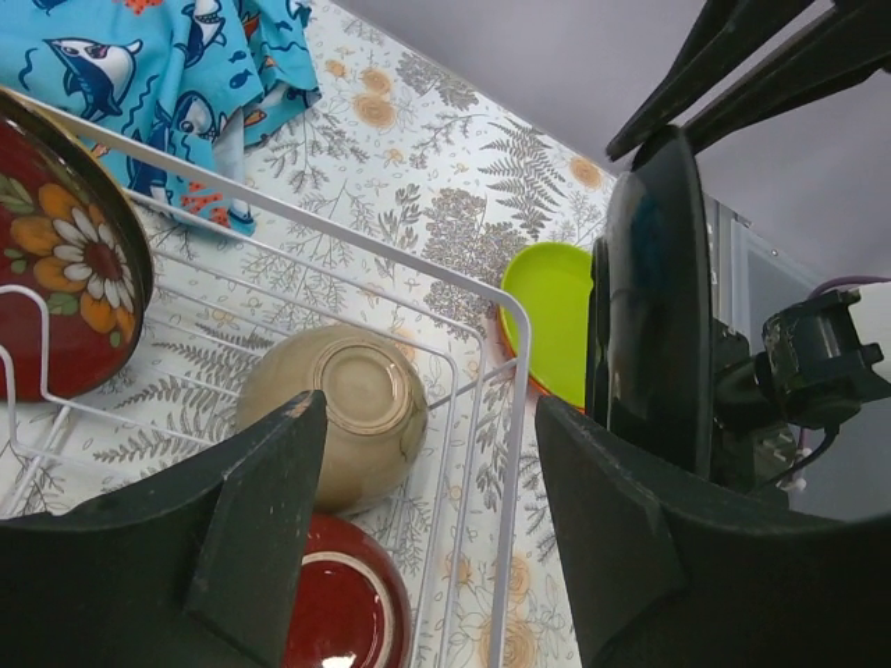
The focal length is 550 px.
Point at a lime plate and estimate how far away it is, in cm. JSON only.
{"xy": [549, 274], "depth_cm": 47.4}
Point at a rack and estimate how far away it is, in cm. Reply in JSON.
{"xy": [57, 465], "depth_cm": 28.4}
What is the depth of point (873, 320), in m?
0.371
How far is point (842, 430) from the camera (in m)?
0.576
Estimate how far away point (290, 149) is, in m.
0.439
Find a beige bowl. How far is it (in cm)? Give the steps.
Location: (372, 388)
Edges: (276, 346), (404, 476)
Size in the image = sqrt((404 - 276)^2 + (476 - 346)^2) = 182 px
True size: about 10.0 cm
Distance = focal length * true size / size in the image = 550 * 10.0 / 182 = 30.2 cm
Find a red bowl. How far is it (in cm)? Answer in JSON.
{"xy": [351, 618], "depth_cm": 22.9}
